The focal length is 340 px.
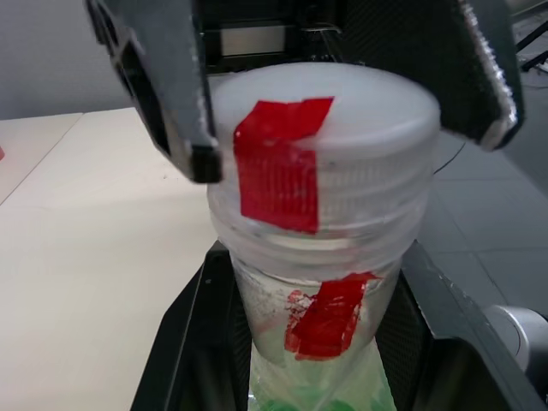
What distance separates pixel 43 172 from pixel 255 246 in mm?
478

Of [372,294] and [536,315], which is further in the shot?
[536,315]

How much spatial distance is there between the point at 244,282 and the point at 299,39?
0.201 ft

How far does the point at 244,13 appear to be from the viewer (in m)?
0.080

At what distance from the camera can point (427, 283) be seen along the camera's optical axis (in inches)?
2.45

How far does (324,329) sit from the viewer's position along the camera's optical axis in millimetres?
58

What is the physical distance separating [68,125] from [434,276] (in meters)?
0.615

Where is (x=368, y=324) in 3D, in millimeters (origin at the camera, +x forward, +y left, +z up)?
(63, -18, -23)

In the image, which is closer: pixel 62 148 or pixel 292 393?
pixel 292 393

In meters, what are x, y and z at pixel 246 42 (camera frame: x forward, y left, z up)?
(0.085, 0.007, 0.041)

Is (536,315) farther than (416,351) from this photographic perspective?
Yes

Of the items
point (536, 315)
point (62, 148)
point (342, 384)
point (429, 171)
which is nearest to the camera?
point (429, 171)

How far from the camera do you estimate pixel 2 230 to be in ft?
1.107

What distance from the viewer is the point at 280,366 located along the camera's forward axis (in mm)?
70

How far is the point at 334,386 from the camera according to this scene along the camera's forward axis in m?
0.074

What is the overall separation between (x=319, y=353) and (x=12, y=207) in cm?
43.0

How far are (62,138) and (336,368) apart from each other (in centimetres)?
56.7

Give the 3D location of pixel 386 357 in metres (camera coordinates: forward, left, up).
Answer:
(0.070, -0.024, -0.032)

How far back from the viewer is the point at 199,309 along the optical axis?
0.061 meters

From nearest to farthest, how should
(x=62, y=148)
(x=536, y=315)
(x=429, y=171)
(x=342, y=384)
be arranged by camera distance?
(x=429, y=171) < (x=342, y=384) < (x=536, y=315) < (x=62, y=148)

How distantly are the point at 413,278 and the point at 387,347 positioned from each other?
0.056ft

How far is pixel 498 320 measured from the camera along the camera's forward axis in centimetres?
34.3

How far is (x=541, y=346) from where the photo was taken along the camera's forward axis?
30.9cm
